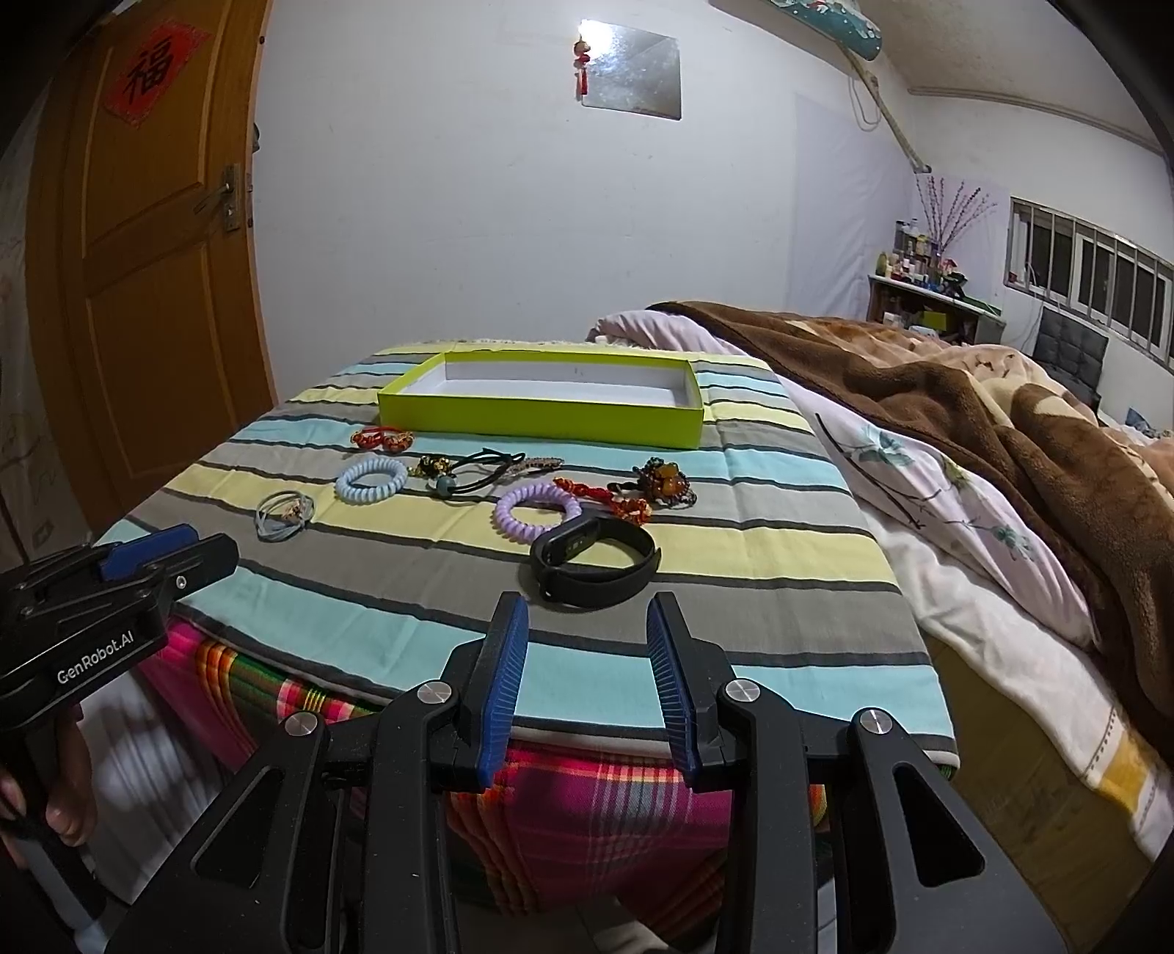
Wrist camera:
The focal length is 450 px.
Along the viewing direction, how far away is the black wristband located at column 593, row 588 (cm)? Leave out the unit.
20.4

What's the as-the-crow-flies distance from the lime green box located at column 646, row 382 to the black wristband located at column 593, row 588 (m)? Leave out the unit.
0.322

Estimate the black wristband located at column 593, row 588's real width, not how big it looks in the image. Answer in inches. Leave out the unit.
2.5

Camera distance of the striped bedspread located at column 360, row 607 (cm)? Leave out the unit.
19.9

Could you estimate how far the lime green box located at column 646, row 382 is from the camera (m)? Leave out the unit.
0.475

